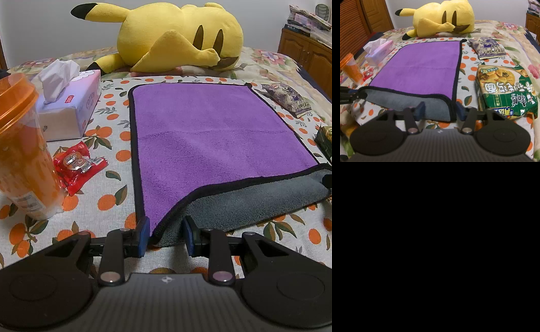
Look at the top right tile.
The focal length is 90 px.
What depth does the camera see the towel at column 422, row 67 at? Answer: Around 27.5cm.
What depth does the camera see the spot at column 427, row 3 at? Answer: Around 113.1cm.
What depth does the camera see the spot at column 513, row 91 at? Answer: Around 13.2cm.
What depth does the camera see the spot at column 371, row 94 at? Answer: Around 20.5cm.
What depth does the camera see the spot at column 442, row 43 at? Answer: Around 37.1cm.
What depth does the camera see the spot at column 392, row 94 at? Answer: Around 20.1cm.
